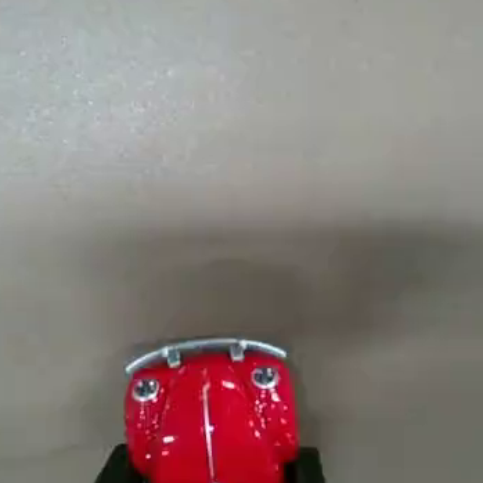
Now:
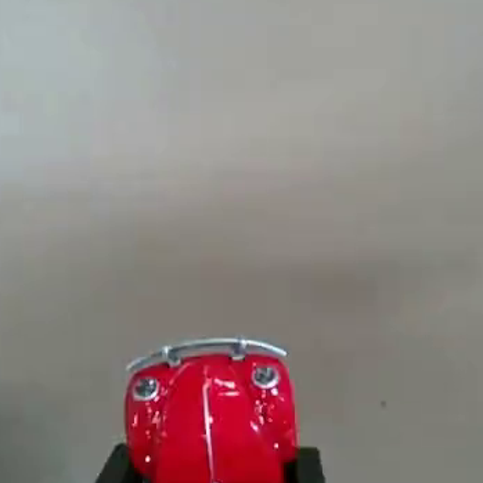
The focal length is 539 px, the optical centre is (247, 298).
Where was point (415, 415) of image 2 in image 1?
out of view
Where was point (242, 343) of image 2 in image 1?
moved
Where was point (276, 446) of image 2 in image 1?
moved
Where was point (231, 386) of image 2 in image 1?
moved
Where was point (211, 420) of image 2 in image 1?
moved
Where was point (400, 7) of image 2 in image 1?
out of view
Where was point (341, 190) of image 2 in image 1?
out of view
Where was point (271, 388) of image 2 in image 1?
moved
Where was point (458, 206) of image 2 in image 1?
out of view
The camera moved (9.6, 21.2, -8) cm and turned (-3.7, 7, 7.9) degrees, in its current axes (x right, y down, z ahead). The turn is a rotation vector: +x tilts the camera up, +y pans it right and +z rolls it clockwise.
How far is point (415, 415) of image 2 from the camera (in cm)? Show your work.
Same point in image 1: out of view, so can't triangulate
Estimated depth ≈ 34.1 cm
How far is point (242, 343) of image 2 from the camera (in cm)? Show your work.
Same point in image 1: it moved, so can't triangulate
Estimated depth ≈ 14.8 cm
